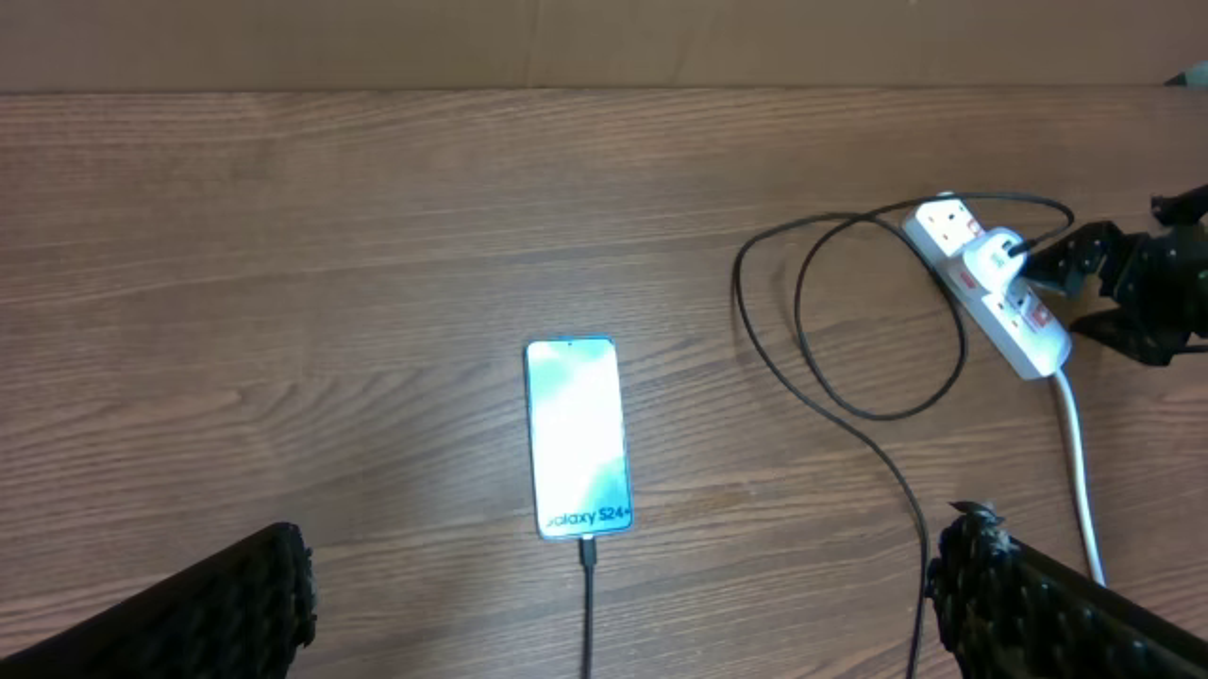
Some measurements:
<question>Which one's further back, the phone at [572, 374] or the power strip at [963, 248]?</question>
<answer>The power strip.</answer>
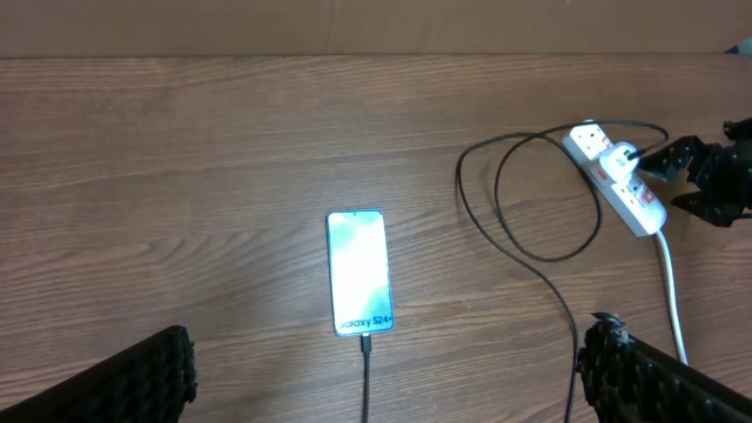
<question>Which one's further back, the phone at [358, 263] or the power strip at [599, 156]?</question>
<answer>The power strip.</answer>
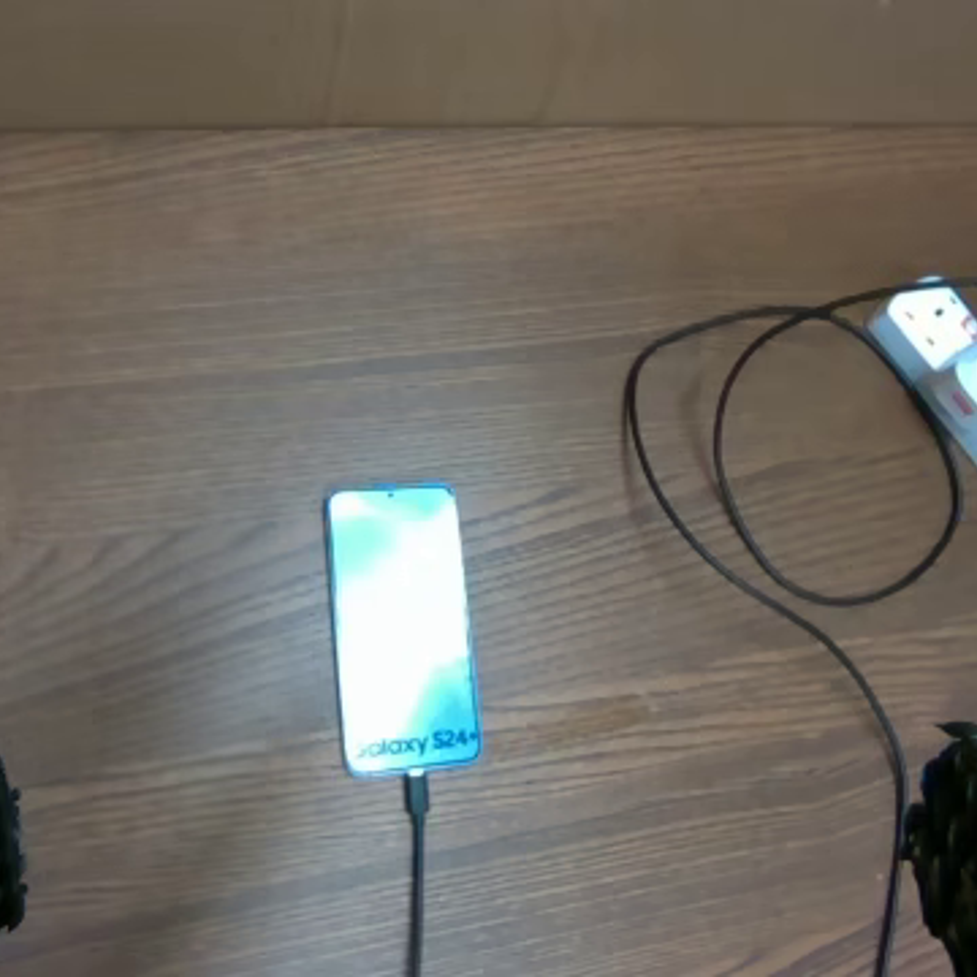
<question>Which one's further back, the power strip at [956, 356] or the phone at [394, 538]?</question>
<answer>The power strip.</answer>
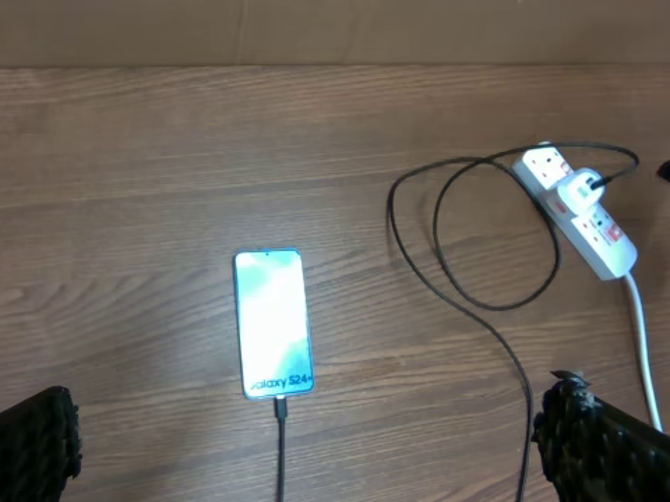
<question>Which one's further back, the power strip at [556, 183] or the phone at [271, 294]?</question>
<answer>The power strip.</answer>
